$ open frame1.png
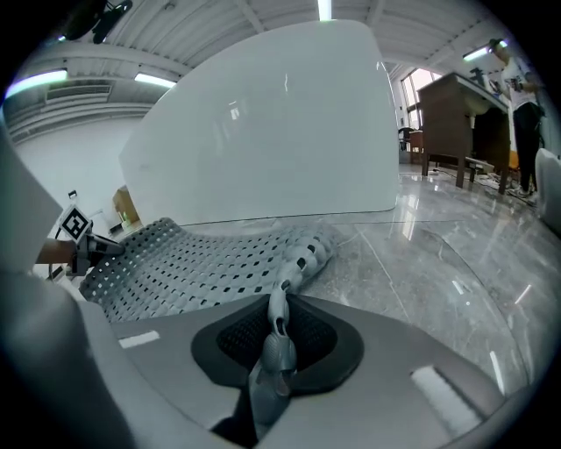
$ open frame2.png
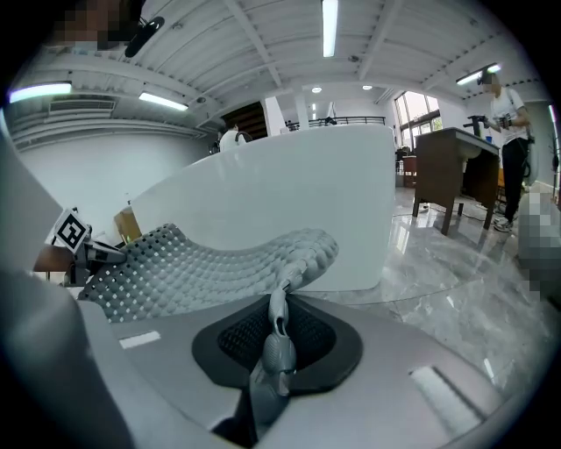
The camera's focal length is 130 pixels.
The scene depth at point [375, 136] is 10 inches.
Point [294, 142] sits 12 inches from the camera.
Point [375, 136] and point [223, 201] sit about 19 inches from each other.
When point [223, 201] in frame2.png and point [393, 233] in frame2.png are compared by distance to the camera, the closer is point [223, 201] in frame2.png.
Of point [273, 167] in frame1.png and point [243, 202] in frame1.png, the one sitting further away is point [243, 202] in frame1.png.
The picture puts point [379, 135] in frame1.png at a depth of 9 inches.
